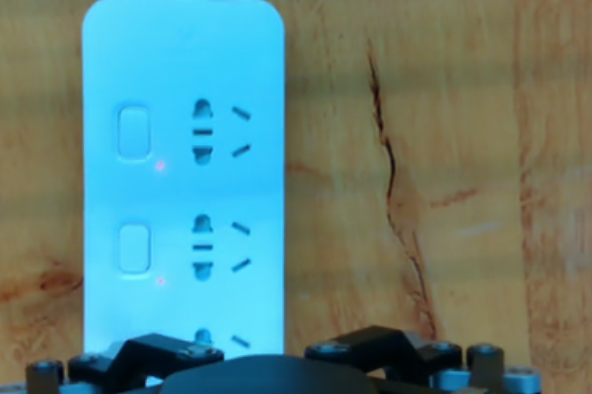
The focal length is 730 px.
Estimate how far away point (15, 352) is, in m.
0.30
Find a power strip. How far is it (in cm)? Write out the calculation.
Position in the image: (183, 50)
Endpoints: (87, 170), (283, 171)
Apparent span = sqrt((283 - 87)^2 + (171 - 170)^2) = 196 px
True span ≈ 7.2 cm
Distance = focal length * true span / apparent span = 730 * 7.2 / 196 = 26.8 cm
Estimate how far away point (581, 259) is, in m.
0.31
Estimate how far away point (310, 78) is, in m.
0.30
